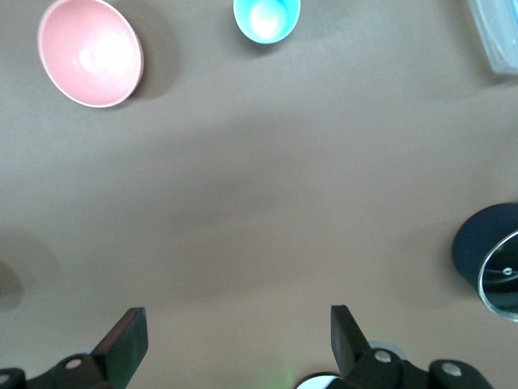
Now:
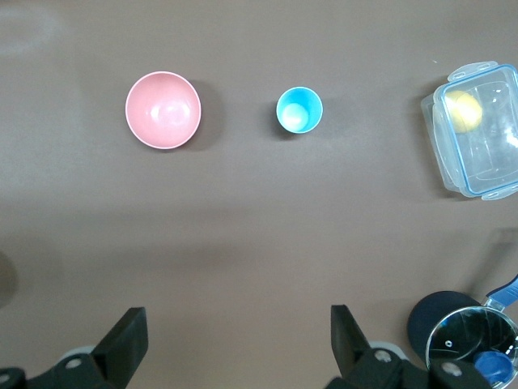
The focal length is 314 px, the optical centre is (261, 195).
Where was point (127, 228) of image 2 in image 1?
[107, 206]
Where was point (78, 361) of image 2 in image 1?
on the gripper
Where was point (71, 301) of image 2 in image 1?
[79, 289]
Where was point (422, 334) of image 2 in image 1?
[472, 262]
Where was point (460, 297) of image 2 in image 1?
[516, 211]
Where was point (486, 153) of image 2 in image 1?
out of view
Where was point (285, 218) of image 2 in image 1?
[283, 157]
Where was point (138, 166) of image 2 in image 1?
[94, 133]
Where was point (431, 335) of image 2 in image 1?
[485, 265]
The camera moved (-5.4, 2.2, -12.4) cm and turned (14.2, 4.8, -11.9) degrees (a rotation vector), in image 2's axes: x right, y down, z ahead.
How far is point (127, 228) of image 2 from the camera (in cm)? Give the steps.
Match in image 1: (107, 206)
Lens distortion: small
Without the rotation = (107, 206) rotated by (-14.2, -4.8, 11.9) degrees = (61, 250)
Shift in x = 61 - 127 = -66 px
Pixels from centre = 61 - 261 = -200 px
Depth = (focal length * move right - pixels from centre * move ahead) / shift = (314 * (-5.4) - (-200) * (-12.4)) / (-66) = (-1695.6 - 2480) / (-66) = -4175.6 / (-66) = 63.3 cm
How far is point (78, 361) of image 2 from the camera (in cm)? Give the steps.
Match in image 1: it moves with the camera, so can't triangulate
Estimated depth ≈ 10.3 cm
